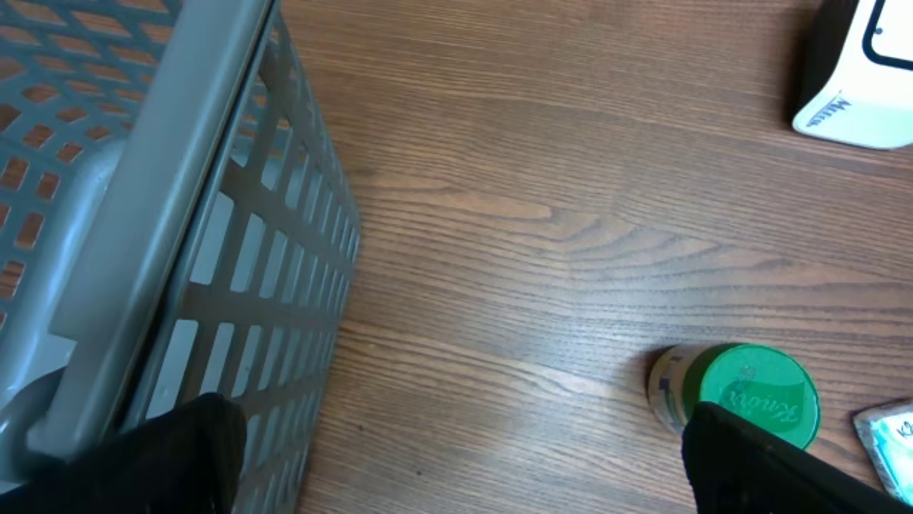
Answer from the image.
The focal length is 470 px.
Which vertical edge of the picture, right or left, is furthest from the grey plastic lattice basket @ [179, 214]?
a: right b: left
a: right
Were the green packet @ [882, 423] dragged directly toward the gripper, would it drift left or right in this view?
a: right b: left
b: left
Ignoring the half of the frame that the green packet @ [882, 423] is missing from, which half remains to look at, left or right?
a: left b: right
b: right
